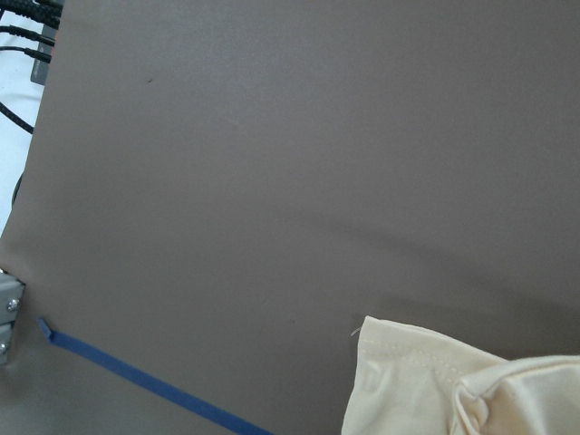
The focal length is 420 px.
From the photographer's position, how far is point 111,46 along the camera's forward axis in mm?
288

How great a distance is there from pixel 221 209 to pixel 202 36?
0.368 ft

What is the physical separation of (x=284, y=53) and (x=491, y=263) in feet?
0.555

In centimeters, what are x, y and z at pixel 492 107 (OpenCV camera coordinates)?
(10.7, -5.8, 22.3)

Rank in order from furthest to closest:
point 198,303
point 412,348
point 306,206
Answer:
1. point 198,303
2. point 306,206
3. point 412,348

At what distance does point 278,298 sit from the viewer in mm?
259

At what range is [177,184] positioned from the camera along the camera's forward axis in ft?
0.908

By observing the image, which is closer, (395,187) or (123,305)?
(395,187)

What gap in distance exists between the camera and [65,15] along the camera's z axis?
0.299m

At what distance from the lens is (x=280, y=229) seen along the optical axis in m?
0.258

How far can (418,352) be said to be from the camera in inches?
9.08

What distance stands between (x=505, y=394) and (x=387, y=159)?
0.452 ft

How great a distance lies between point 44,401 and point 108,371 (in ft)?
0.210

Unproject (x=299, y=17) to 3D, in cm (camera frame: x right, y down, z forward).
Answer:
(0.5, -11.9, 25.2)

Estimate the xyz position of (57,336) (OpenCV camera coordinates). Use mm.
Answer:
(-170, 88, 305)

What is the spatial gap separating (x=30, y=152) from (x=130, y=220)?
0.099 meters

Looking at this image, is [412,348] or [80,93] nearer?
[412,348]

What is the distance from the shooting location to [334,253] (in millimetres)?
249

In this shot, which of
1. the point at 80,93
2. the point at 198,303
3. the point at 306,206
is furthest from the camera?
the point at 80,93

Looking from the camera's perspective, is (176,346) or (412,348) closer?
(412,348)

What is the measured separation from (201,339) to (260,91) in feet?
0.537

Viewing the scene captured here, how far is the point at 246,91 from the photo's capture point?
262mm

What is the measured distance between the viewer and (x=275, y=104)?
0.843 ft
